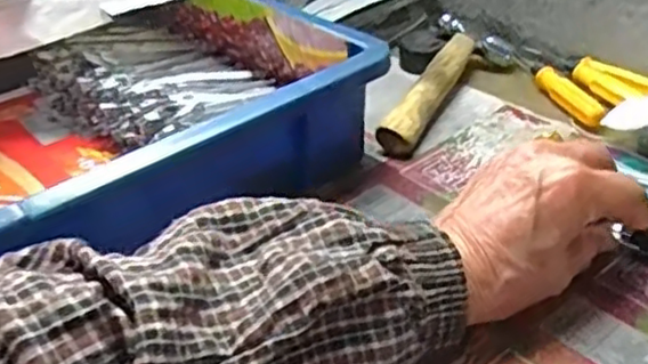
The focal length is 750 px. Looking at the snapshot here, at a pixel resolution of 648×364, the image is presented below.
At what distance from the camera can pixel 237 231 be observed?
303 mm

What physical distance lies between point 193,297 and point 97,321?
1.30 inches

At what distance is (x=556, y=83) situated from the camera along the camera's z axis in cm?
50.8

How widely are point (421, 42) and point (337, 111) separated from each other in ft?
0.512

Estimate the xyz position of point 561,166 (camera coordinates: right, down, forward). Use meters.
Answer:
(0.103, -0.007, 0.320)

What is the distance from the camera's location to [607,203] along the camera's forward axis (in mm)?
325

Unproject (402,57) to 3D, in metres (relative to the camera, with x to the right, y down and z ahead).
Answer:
(0.059, -0.094, 0.567)

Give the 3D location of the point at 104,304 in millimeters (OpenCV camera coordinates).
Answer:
(-69, 39, 246)

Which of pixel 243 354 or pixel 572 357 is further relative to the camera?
pixel 572 357

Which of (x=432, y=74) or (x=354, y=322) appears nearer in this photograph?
(x=354, y=322)

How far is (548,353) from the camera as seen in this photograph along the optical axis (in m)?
0.327

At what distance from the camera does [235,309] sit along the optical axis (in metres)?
0.276

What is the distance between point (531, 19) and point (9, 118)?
1.263 feet

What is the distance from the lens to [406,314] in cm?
28.6

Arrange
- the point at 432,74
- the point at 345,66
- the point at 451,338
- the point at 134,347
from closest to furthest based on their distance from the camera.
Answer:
the point at 134,347, the point at 451,338, the point at 345,66, the point at 432,74

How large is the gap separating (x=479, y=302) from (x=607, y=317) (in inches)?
2.79

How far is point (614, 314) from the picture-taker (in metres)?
0.344

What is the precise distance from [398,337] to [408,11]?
15.02 inches

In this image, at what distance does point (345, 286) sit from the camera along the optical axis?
27.5 cm

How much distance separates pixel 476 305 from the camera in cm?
31.8

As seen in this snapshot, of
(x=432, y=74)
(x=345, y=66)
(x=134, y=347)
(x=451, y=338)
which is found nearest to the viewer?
(x=134, y=347)

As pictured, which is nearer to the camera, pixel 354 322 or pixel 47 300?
pixel 47 300

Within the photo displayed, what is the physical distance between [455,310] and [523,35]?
33.1 centimetres
